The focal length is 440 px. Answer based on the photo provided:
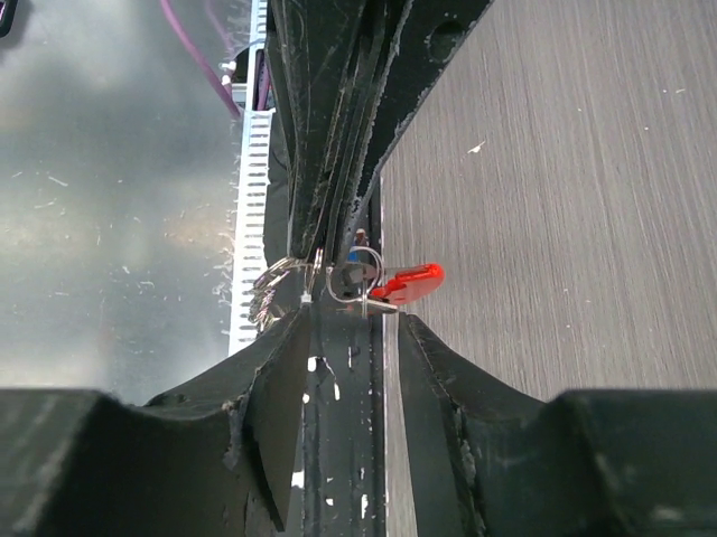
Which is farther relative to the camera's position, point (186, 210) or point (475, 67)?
point (475, 67)

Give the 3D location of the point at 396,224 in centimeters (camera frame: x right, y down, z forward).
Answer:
(3.5, -4.2, 42.7)

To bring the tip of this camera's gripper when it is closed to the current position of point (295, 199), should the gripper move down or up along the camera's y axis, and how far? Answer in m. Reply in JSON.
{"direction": "up", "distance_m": 0.038}

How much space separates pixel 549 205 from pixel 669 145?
0.503ft

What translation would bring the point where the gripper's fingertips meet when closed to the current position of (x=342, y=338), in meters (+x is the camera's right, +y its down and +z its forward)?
(-0.013, 0.045, 0.245)

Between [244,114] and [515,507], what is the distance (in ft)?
1.531

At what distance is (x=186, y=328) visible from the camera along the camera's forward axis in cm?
39.4

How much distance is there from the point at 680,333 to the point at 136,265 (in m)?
0.510

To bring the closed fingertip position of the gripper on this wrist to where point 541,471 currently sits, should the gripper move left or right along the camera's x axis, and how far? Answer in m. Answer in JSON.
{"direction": "right", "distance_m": 0.020}

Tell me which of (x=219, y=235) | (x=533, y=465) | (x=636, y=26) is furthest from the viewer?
(x=636, y=26)

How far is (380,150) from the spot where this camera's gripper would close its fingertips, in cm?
5.9

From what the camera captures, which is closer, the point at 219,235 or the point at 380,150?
the point at 380,150

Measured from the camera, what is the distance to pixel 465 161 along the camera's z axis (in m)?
0.447

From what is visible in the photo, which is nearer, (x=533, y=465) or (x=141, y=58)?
(x=533, y=465)

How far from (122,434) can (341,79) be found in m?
0.091

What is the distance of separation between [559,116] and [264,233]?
1.089ft

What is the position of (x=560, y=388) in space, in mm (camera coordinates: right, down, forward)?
(178, 107, 387)

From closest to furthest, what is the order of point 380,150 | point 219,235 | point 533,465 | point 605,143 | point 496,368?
point 533,465 → point 380,150 → point 496,368 → point 219,235 → point 605,143

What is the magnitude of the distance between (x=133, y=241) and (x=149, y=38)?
0.237 m

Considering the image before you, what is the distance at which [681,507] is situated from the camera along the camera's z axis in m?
0.030

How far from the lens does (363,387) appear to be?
0.384m

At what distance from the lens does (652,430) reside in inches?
1.29

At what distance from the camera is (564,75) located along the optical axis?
1.568 ft

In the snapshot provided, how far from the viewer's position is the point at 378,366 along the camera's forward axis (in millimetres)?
390

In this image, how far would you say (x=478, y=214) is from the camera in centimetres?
43.1

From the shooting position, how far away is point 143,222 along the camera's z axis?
0.420 metres

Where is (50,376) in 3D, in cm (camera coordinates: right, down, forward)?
(-27.1, 9.5, 38.0)
